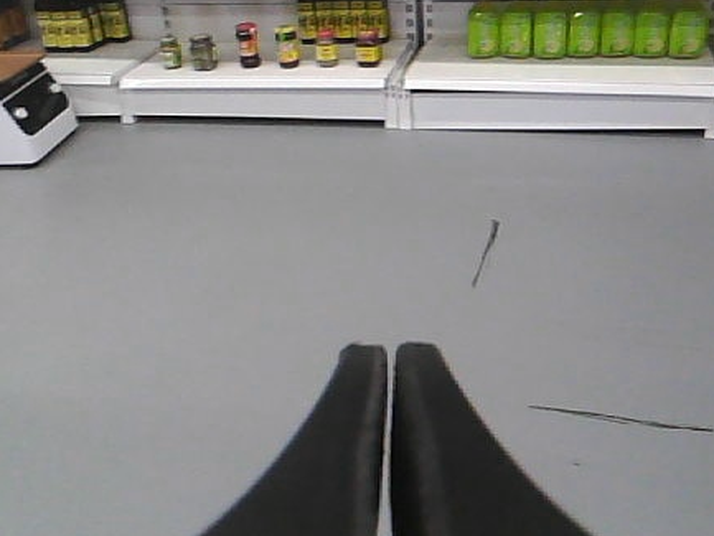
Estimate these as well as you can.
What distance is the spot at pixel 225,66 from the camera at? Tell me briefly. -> Its depth is about 2.68 meters.
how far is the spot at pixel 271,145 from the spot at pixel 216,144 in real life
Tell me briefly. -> The distance is about 0.18 meters.
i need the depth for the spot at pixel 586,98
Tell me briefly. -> Maybe 2.30 meters.
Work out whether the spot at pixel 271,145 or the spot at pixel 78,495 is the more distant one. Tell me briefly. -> My answer is the spot at pixel 271,145.
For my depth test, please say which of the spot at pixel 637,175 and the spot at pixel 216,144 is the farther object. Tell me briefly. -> The spot at pixel 216,144 sits farther back.
